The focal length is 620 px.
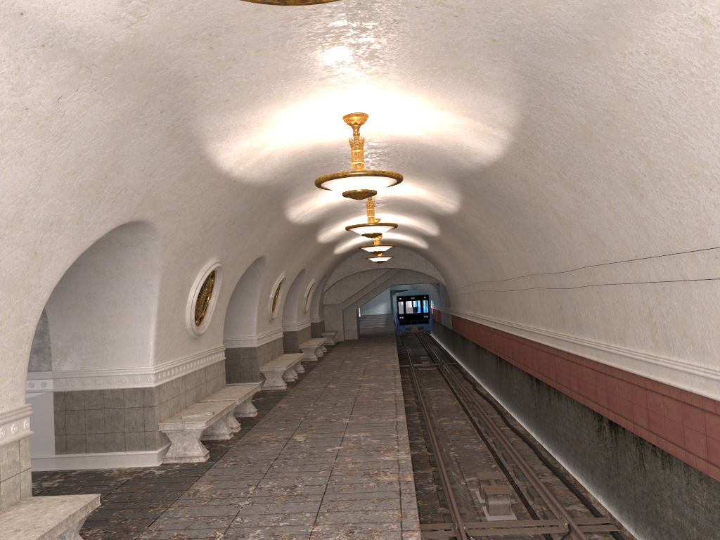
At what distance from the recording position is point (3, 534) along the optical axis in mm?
4162

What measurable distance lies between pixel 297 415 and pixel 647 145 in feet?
24.7

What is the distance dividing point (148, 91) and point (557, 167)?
401 cm

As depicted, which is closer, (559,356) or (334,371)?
(559,356)

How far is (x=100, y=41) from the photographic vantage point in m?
3.80

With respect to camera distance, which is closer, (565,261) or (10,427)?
(10,427)

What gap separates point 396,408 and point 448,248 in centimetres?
818

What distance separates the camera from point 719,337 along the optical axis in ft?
16.0

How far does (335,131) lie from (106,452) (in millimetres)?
4880

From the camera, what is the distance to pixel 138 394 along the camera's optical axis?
7765mm

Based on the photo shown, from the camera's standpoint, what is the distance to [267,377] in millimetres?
13874

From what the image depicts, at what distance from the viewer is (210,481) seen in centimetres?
692

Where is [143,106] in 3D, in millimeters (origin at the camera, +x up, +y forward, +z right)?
(1254, 4785, -1664)

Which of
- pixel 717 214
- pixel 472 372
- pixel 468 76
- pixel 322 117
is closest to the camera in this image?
pixel 717 214

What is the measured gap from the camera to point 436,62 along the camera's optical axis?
5331 mm

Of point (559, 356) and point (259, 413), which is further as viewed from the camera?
point (259, 413)

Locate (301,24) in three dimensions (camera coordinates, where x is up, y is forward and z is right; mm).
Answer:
(1817, 4625, -435)

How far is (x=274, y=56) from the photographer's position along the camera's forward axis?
5.07 meters

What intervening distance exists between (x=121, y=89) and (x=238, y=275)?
704 cm

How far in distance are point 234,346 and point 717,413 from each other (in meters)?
10.4

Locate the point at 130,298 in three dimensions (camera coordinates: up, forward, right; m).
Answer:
(-0.35, 7.68, -2.83)

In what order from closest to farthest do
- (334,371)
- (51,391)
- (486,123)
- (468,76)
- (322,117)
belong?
1. (468,76)
2. (486,123)
3. (322,117)
4. (51,391)
5. (334,371)

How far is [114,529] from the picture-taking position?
556 centimetres
